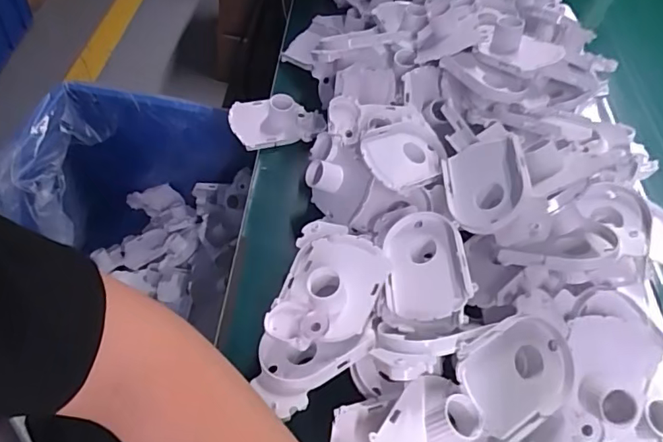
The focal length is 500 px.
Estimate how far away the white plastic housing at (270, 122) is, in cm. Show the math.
Endpoints: (231, 130), (322, 115)
Physical size ≈ 10.1 cm
Apparent size = √((322 - 231)² + (130 - 115)²) = 92 px
Distance from the camera = focal length × physical size / apparent size = 500 × 10.1 / 92 = 54.9 cm
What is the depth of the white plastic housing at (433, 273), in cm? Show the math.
Endpoints: (428, 211), (428, 321)
Physical size ≈ 8.9 cm
Apparent size = 321 - 211 = 110 px
Distance from the camera = focal length × physical size / apparent size = 500 × 8.9 / 110 = 40.5 cm
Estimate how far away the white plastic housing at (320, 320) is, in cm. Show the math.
Endpoints: (362, 235), (282, 419)
Physical size ≈ 15.4 cm
Apparent size = √((362 - 282)² + (419 - 235)²) = 201 px
Distance from the camera = focal length × physical size / apparent size = 500 × 15.4 / 201 = 38.3 cm
